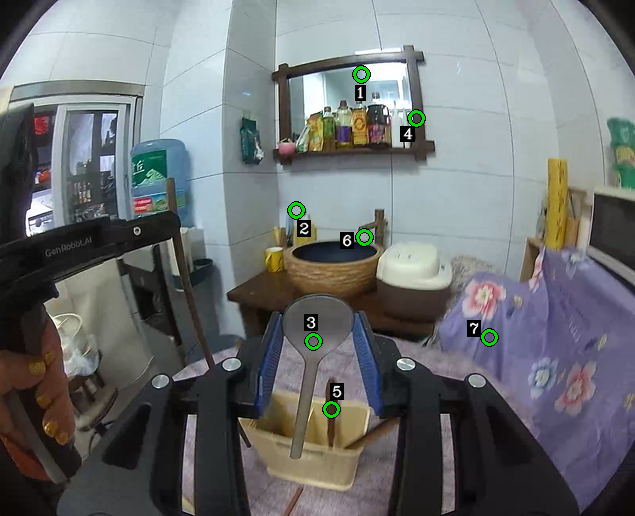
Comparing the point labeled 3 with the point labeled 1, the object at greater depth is the point labeled 1.
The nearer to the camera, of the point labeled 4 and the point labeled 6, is the point labeled 4.
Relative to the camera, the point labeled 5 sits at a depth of 24.6 cm.
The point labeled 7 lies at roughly 54.8 cm from the camera.
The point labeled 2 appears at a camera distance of 125.6 cm.
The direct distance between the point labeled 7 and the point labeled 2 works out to 104.8 cm.
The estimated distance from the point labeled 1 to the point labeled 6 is 81.8 cm.
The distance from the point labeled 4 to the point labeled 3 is 108.8 cm.
